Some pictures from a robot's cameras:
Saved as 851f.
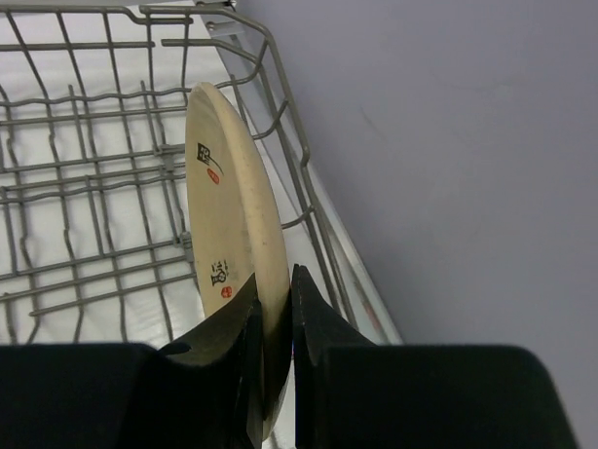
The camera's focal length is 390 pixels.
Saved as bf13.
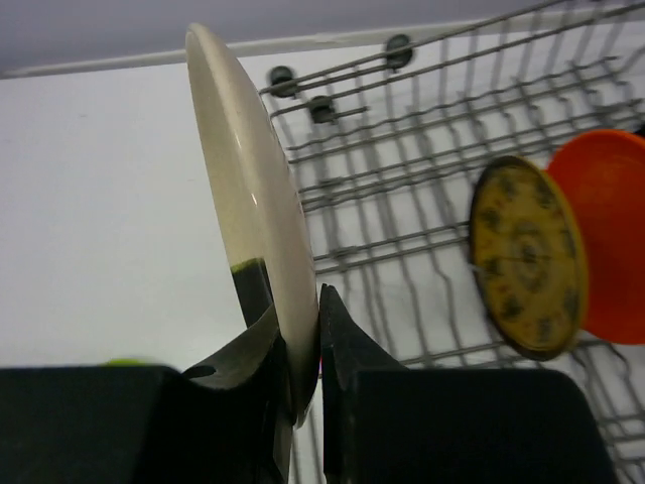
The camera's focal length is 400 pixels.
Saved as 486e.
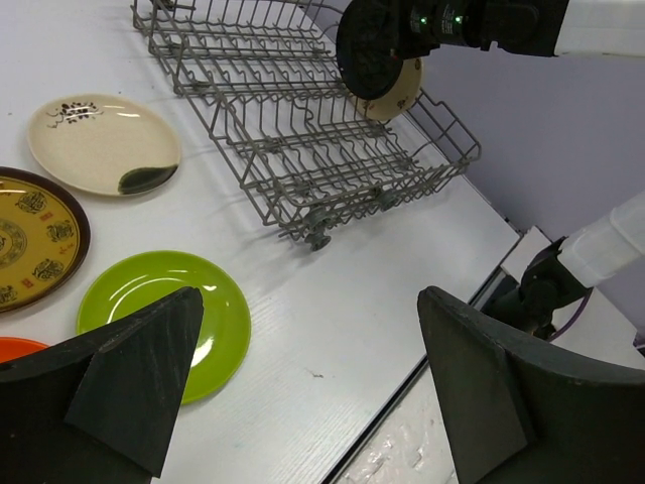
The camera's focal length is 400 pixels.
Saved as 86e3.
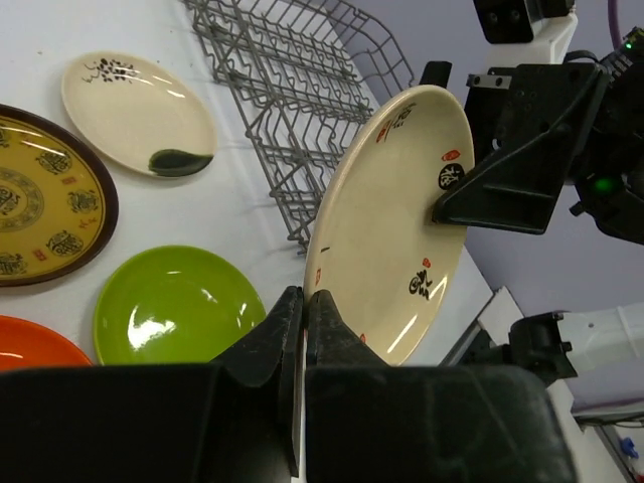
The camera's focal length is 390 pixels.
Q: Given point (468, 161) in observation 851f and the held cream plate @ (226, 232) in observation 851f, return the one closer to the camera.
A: The held cream plate @ (226, 232) in observation 851f.
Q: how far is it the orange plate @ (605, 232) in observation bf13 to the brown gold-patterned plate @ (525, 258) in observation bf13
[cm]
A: 5.5 cm.
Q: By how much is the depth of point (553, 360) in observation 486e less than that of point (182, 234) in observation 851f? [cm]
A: 24.6 cm.
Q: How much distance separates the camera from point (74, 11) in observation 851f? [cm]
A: 28.7 cm.
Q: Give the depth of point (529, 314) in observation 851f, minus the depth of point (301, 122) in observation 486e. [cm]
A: -36.0 cm.
